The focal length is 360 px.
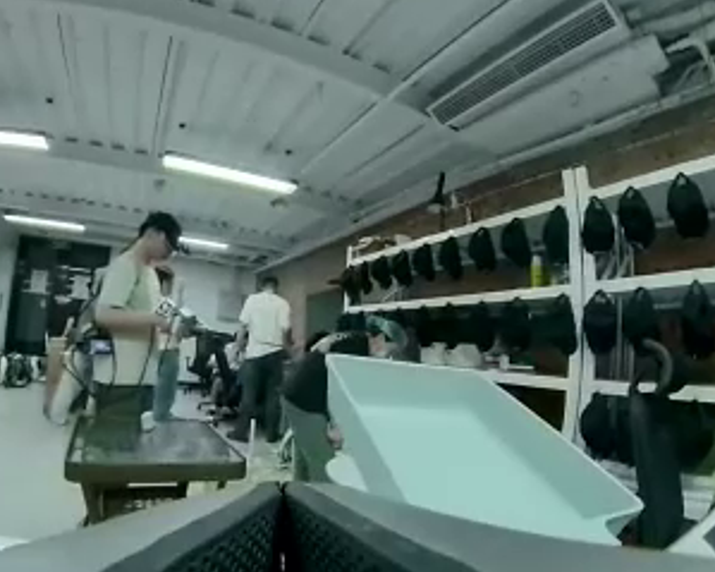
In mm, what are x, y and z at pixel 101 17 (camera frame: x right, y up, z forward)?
(-1448, 1690, 1555)

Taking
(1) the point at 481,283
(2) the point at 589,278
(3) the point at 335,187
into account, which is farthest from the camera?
(3) the point at 335,187

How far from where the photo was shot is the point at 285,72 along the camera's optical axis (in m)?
2.584

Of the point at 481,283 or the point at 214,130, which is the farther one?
the point at 214,130

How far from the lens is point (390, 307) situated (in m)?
2.944

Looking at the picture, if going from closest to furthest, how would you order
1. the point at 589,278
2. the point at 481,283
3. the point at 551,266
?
the point at 589,278 → the point at 551,266 → the point at 481,283

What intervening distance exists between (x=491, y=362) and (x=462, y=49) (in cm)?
210.9

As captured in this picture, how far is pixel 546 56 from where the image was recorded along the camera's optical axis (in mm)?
1959

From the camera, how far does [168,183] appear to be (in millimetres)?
4385

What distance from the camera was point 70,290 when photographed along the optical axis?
4.705m

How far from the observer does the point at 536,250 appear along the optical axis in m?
2.298

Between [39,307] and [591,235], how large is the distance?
6.848 meters

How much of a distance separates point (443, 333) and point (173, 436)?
70.88 inches

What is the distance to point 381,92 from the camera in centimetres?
253.9

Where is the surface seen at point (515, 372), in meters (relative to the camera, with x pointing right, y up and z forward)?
(0.929, -0.487, 2.057)

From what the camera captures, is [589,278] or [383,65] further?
[383,65]

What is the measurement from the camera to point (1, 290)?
4085mm

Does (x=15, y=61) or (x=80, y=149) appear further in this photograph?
(x=80, y=149)

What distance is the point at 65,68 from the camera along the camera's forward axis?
6.951 feet

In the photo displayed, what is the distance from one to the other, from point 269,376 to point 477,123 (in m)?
3.281

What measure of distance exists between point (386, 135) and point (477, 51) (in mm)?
1298

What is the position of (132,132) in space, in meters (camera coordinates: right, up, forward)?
(-2.331, 1.707, 3.227)

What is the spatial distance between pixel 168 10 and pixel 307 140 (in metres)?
1.961
